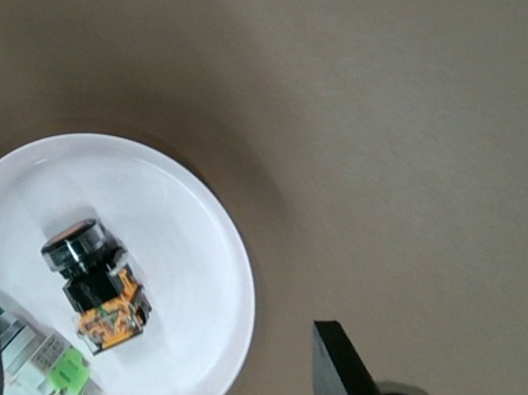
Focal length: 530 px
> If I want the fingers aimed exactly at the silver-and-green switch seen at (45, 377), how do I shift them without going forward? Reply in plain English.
It needs 7.0 centimetres left and 8.8 centimetres down.
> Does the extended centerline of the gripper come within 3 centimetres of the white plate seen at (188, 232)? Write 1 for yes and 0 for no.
1
